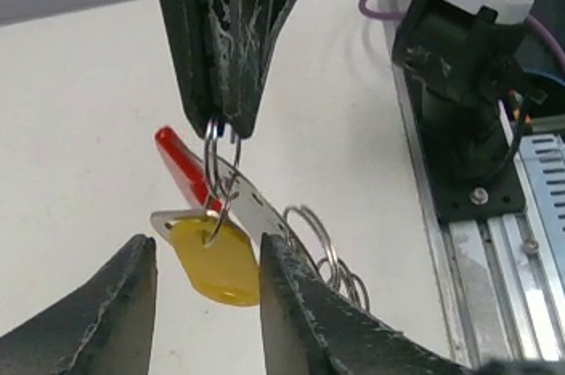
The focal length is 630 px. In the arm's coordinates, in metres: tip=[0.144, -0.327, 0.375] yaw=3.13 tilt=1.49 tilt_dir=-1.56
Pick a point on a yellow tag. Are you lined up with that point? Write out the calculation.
Yellow tag: at (220, 270)
Where the gripper would land, going straight down: (237, 298)
Offset right in the picture ≈ -0.003 m
Offset up in the picture ≈ 0.007 m
Picture right, in the arm's axes = (cos(yaw), sin(yaw)) = (cos(3.13), sin(3.13)) = (-1.000, 0.012)
Picture up, in the arm's axes = (-sin(yaw), cos(yaw)) = (-0.012, -1.000)
Move = offset right × picture right + offset up × picture up = -0.003 × (-1.000, 0.012) + 0.007 × (-0.012, -1.000) = (0.003, -0.007) m
New position = tip + move = (0.144, -0.327) + (0.003, -0.007) = (0.147, -0.334) m
Length of the move = √(0.003² + (-0.007)²) = 0.008 m
Lined up (within 0.02 m)? 0.008 < 0.02, so yes
